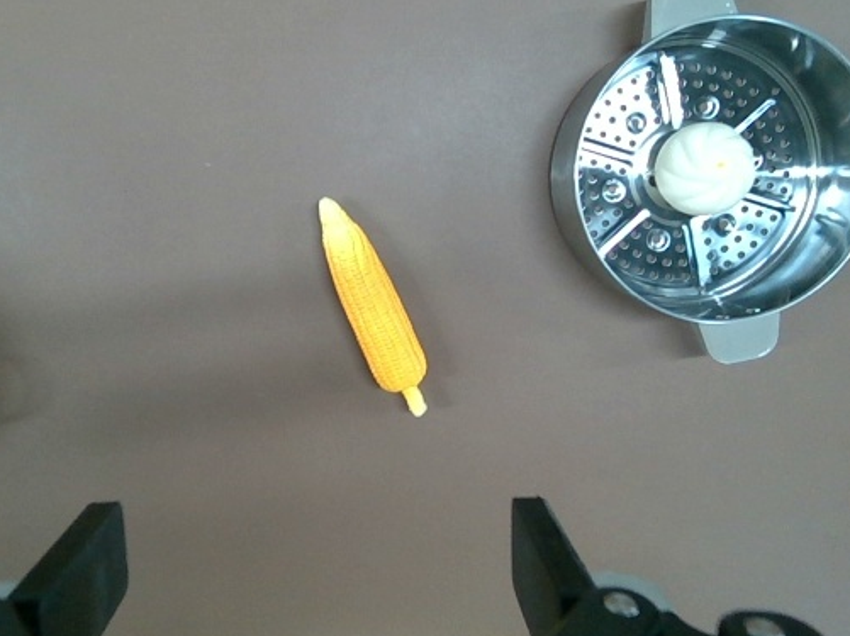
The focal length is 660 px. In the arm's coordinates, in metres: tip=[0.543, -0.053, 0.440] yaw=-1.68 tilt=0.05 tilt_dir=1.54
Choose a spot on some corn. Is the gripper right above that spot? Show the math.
Corn: at (372, 306)
Where the gripper would land: (372, 283)
Error right in the picture ≈ 0.000 m
Error up in the picture ≈ -0.019 m
Picture right, in the arm's axes = (cos(yaw), sin(yaw)) = (cos(-1.68), sin(-1.68)) = (-0.109, -0.994)
Picture up, in the arm's axes = (-sin(yaw), cos(yaw)) = (0.994, -0.109)
Move = error right × picture right + error up × picture up = 0.000 × (-0.109, -0.994) + (-0.019) × (0.994, -0.109) = (-0.019, 0.002) m
New position = tip + move = (0.543, -0.053) + (-0.019, 0.002) = (0.524, -0.051) m
Distance to move = √((-0.019)² + 0.002²) = 0.019 m
Lined up (within 0.02 m)? 0.019 < 0.02, so yes
